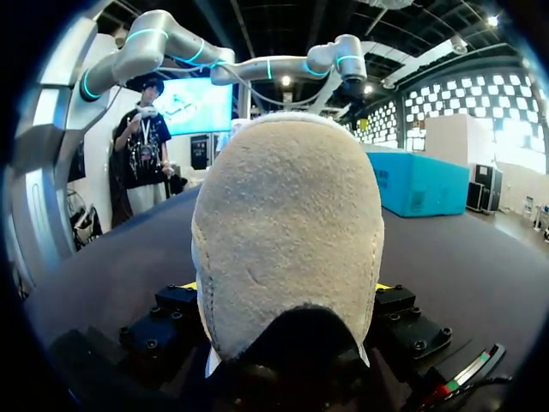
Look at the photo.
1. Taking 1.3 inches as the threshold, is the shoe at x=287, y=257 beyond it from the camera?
Yep
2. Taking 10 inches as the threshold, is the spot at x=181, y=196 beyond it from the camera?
Yep
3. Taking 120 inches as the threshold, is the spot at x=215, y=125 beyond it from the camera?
Nope
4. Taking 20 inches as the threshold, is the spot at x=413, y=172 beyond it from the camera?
Nope
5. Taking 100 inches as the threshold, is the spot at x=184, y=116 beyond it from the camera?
Nope
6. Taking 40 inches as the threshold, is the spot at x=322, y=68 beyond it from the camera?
Nope
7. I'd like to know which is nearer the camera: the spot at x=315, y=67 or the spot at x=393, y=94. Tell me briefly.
Going with the spot at x=315, y=67.
